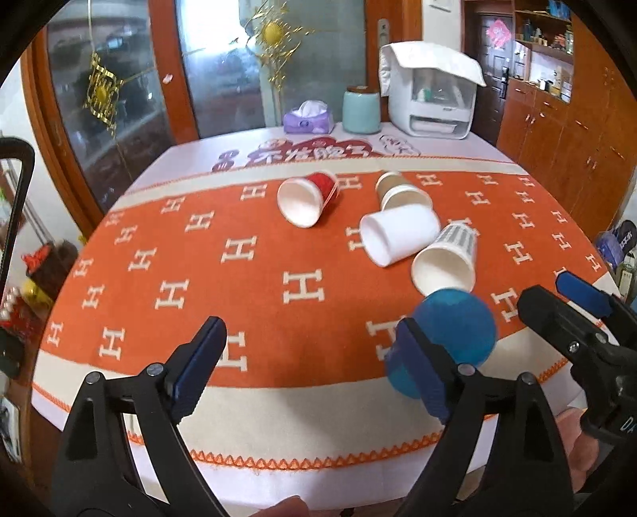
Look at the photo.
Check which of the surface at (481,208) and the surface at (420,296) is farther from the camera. The surface at (481,208) is further away.
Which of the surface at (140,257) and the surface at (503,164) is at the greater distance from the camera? My answer is the surface at (503,164).
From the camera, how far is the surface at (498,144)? About 66.7 in from the camera.
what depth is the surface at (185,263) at The camera is 12.5 in from the surface at (185,263).
